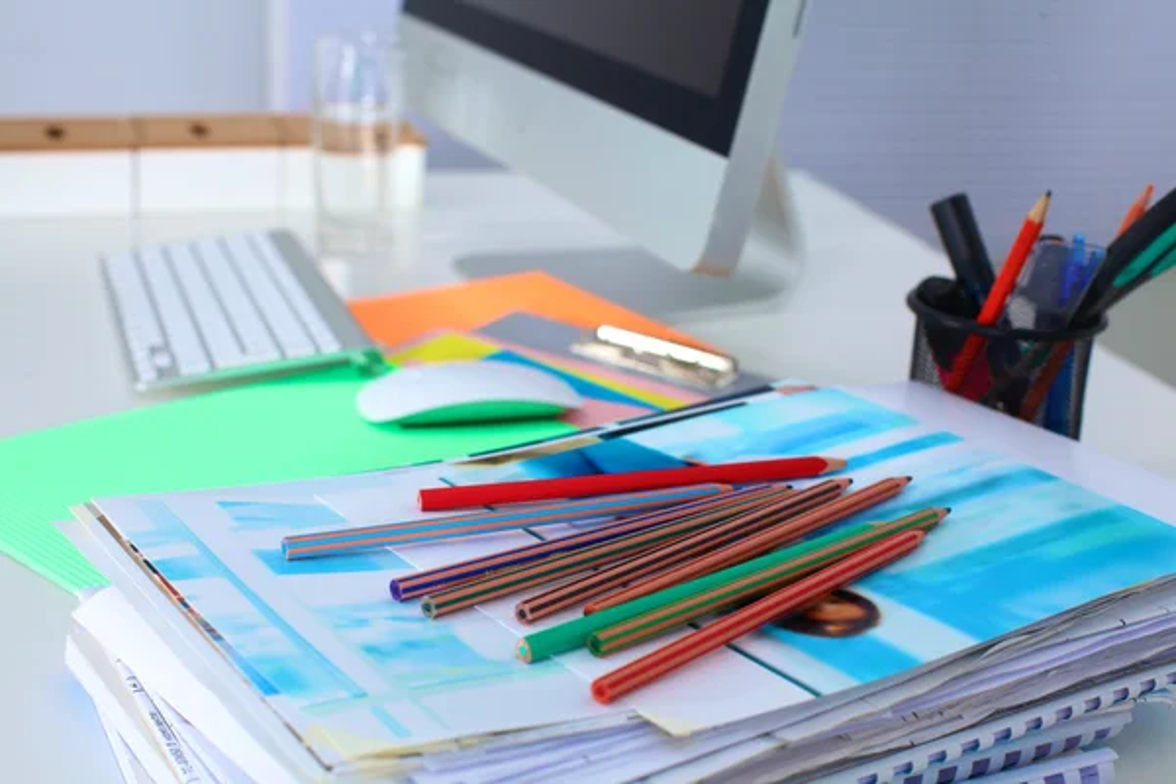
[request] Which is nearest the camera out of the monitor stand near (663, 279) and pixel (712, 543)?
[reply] It's pixel (712, 543).
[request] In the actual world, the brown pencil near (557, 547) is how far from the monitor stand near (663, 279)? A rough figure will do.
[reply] Around 63 centimetres, point to point.
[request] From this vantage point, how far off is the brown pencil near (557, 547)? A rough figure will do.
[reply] Its depth is about 82 centimetres.
